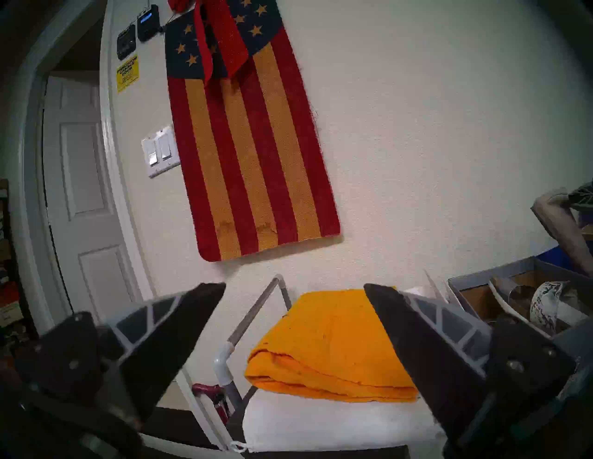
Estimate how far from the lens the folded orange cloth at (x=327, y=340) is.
The camera is 0.240 m from the folded orange cloth at (x=327, y=340).
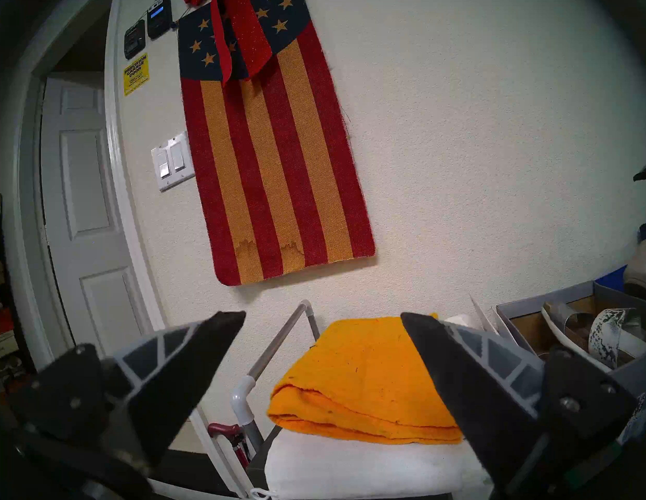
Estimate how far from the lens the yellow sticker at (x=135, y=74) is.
The camera is 0.573 m from the yellow sticker at (x=135, y=74).
